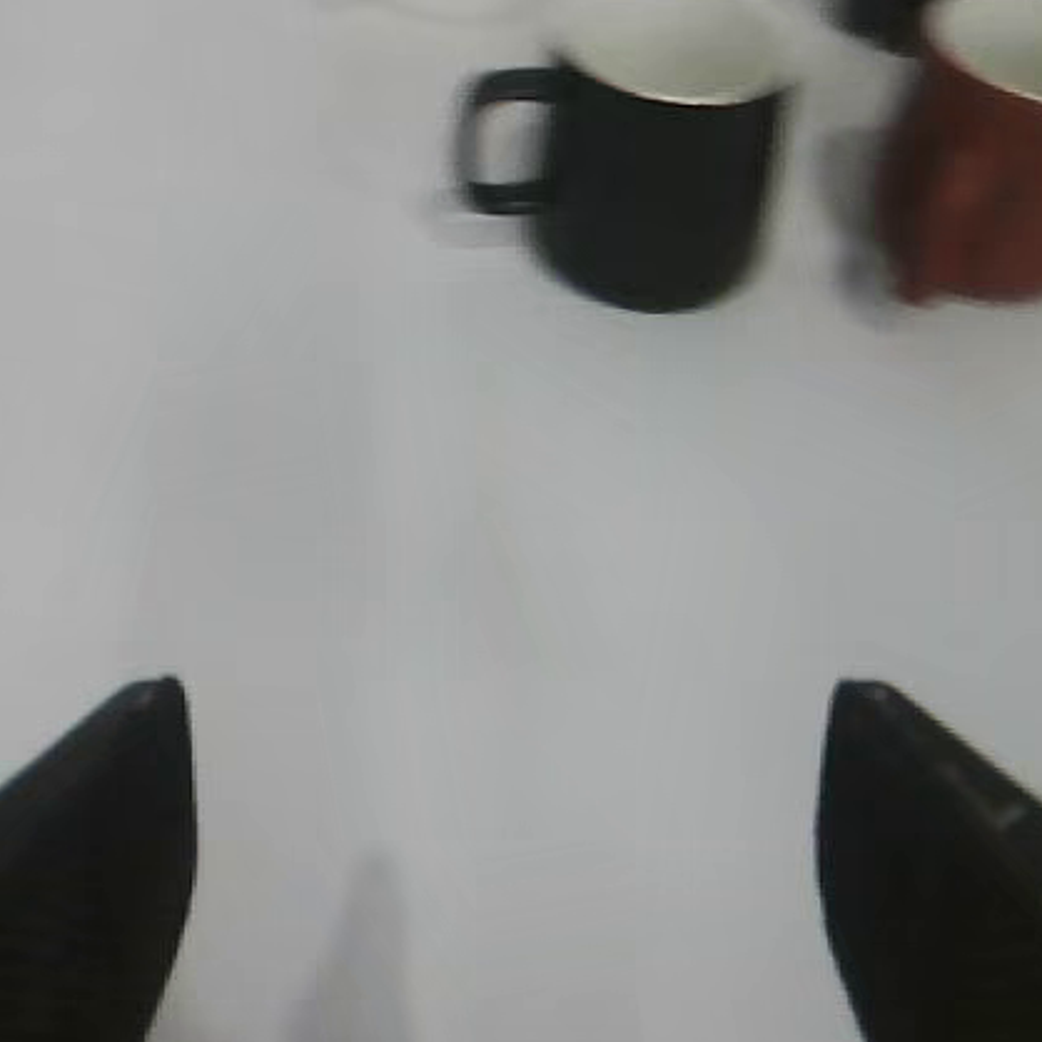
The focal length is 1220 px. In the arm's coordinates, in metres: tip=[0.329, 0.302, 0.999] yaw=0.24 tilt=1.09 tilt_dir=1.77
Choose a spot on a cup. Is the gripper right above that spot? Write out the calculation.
Cup: at (671, 63)
Going straight down, the gripper lands: below the picture
Offset right in the picture: about 0.075 m
Offset up in the picture: about 0.337 m
Picture right, in the arm's axes = (cos(yaw), sin(yaw)) = (cos(0.24), sin(0.24)) = (0.971, 0.238)
Picture up, in the arm's axes = (-sin(yaw), cos(yaw)) = (-0.238, 0.971)
Move = offset right * picture right + offset up * picture up = 0.075 * (0.971, 0.238) + 0.337 * (-0.238, 0.971) = (-0.007, 0.345) m
Goal = tip + move = (0.329, 0.302) + (-0.007, 0.345) = (0.322, 0.647) m
Length of the move = sqrt((-0.007)^2 + 0.345^2) = 0.345 m
Lined up (within 0.02 m)? 0.345 >= 0.02, so no
